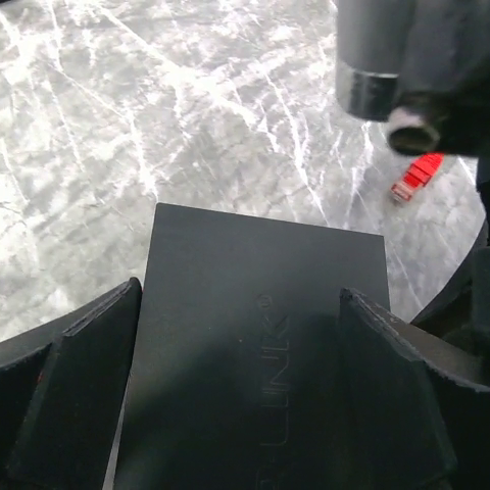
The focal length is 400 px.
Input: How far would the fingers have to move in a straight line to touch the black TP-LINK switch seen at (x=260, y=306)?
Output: 0.8 centimeters
